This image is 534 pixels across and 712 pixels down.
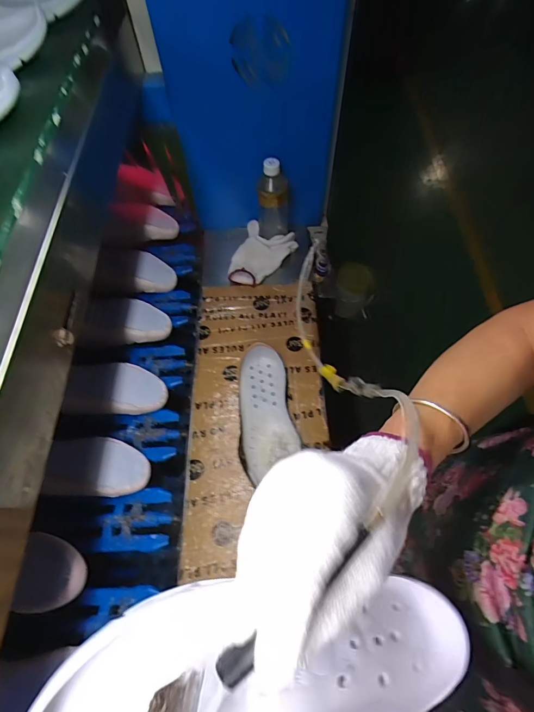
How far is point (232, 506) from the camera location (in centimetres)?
58.3

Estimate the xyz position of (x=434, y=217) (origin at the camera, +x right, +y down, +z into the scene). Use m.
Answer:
(0.474, -0.394, 1.071)

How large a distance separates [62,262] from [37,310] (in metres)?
0.11

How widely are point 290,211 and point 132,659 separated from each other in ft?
2.73

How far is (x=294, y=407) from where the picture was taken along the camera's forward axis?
26.09 inches

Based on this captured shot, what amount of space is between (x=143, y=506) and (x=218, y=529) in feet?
0.46

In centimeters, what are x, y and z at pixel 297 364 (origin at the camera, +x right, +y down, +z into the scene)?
(5.6, 1.7, 70.0)

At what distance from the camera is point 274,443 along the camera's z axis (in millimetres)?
597

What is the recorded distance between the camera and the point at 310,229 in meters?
0.84

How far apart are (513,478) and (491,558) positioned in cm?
7.6

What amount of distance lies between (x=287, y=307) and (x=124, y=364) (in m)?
0.33

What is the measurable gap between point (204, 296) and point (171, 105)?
0.33 meters

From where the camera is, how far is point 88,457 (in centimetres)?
60.4

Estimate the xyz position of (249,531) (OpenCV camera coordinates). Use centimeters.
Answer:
(-1.1, 10.5, 22.7)

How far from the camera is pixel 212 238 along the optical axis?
33.59 inches

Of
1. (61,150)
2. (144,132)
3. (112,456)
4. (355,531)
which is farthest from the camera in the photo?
(144,132)

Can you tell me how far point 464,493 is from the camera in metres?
0.40

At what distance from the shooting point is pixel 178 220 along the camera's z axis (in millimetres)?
886

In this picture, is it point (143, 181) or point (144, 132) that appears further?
point (143, 181)

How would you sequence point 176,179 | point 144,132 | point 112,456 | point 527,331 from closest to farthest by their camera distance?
point 527,331
point 112,456
point 144,132
point 176,179

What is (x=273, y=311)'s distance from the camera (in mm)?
747

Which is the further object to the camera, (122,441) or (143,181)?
(143,181)

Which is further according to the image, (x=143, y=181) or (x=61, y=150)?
(x=143, y=181)
